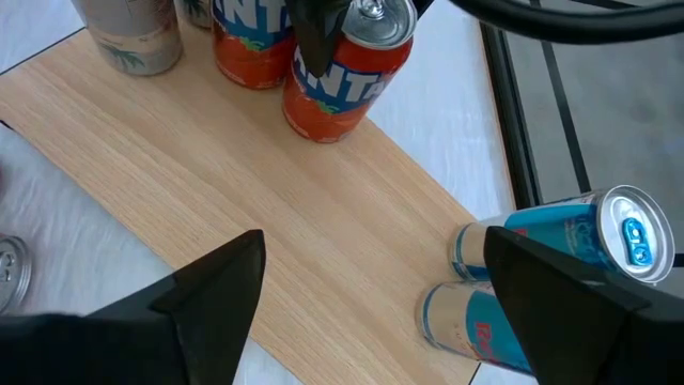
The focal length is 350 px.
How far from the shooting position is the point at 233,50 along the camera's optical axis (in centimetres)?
24.0

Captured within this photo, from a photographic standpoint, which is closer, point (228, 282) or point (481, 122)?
point (228, 282)

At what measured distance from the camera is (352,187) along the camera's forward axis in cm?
29.5

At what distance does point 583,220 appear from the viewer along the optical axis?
189 mm

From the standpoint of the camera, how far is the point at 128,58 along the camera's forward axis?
0.239 m

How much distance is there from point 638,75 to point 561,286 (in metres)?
2.616

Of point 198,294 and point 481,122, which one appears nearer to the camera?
point 198,294

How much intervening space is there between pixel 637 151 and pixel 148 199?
91.20 inches

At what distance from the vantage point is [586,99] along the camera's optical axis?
1779mm

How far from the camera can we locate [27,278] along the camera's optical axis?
0.787 feet

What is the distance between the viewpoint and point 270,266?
10.28 inches

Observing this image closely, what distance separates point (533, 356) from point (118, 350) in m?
0.087

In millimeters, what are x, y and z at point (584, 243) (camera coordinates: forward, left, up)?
(187, -132, -28)

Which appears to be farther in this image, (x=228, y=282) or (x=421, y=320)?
(x=421, y=320)

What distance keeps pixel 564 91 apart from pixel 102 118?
2.038 m

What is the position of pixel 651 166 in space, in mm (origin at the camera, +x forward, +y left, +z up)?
(1813, -1634, 133)

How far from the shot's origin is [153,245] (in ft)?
0.791

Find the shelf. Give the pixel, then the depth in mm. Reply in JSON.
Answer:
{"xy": [299, 203], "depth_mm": 279}
